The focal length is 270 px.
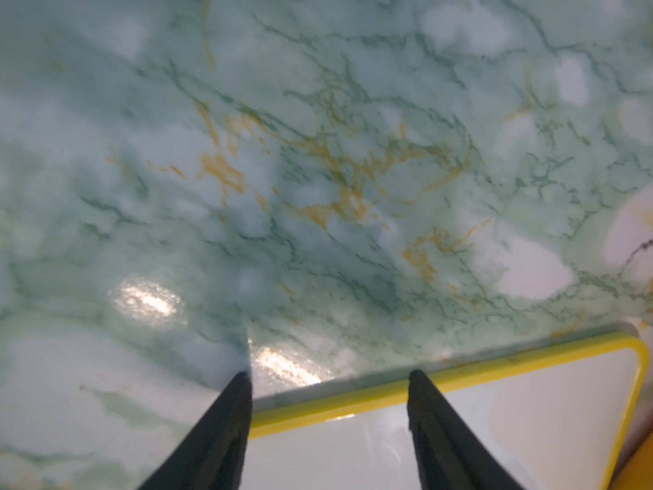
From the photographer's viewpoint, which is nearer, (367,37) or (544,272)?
(367,37)

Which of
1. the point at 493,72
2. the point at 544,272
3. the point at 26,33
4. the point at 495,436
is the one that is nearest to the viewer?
the point at 26,33

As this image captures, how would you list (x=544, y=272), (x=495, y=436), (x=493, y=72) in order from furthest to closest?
(x=495, y=436) > (x=544, y=272) > (x=493, y=72)

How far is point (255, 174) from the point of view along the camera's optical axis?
3.10 inches

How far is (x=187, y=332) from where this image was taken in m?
0.09

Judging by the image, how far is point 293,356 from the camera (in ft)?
0.33

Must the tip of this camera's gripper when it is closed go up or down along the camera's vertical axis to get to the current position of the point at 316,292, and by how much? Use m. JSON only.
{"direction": "up", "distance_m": 0.031}

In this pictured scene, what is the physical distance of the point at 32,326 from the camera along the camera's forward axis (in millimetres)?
78

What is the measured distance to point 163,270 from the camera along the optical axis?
3.20 inches

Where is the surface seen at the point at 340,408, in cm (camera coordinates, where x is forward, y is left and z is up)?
(11.0, -0.6, -5.9)

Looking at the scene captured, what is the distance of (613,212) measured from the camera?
0.11m

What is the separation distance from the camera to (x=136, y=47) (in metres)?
0.06

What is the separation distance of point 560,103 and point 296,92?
92 mm

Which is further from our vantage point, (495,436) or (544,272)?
(495,436)

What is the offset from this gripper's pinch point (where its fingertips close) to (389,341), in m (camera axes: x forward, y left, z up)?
(0.010, -0.025, 0.011)

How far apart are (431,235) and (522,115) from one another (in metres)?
0.05

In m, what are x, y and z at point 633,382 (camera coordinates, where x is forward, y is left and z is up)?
(0.152, -0.164, -0.069)

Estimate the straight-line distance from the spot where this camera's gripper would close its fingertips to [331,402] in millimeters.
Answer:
16

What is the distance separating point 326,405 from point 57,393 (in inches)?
3.41

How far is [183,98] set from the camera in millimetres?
69

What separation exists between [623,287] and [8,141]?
228 mm

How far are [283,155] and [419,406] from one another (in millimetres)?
81

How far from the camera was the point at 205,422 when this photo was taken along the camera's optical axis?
0.07 metres

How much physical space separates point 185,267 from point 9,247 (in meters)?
0.04

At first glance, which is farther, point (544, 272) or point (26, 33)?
point (544, 272)

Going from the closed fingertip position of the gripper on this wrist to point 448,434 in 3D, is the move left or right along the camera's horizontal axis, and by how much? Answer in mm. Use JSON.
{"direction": "right", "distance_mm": 30}

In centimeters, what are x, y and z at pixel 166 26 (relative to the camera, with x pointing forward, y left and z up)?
(6.4, 3.9, 5.0)
